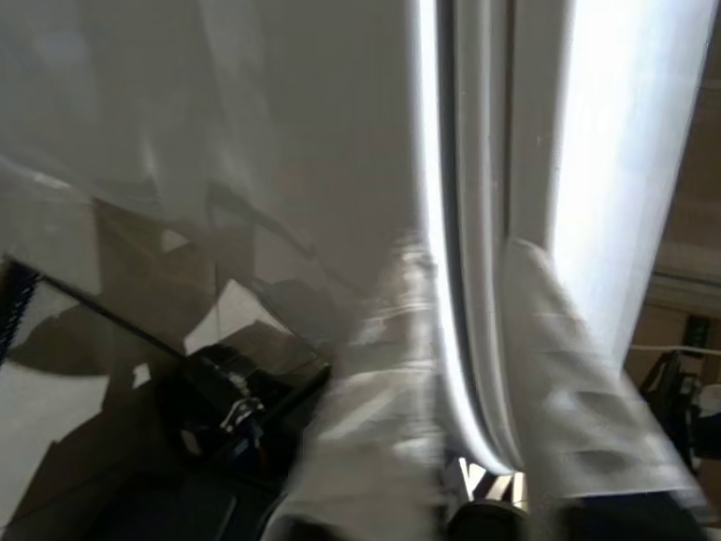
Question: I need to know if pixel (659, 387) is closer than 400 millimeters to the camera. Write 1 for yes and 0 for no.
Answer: 0

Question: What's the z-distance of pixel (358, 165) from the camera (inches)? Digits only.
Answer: 8.2

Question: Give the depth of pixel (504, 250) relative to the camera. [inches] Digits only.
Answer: 7.4

